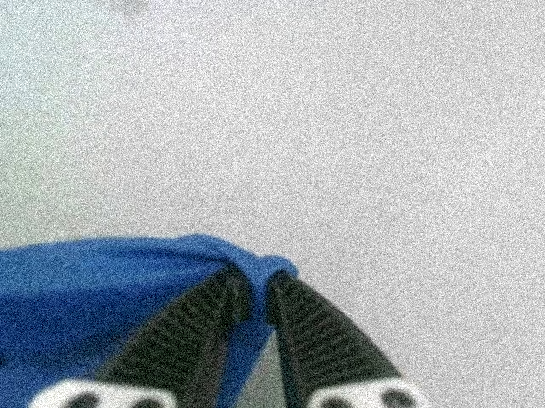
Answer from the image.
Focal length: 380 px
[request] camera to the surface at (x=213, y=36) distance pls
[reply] Approximately 14.8 inches
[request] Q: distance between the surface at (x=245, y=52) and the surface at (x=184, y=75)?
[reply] Approximately 2.6 inches
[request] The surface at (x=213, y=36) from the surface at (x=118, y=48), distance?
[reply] Approximately 3.7 inches
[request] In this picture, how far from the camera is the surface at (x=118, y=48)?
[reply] Approximately 14.9 inches
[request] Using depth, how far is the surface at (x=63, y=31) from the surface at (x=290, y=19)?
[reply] Approximately 8.8 inches
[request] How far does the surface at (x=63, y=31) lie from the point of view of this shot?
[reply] Approximately 15.0 inches
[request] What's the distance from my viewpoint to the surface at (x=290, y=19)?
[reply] Approximately 14.5 inches
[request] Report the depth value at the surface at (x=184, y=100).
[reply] Approximately 15.0 inches
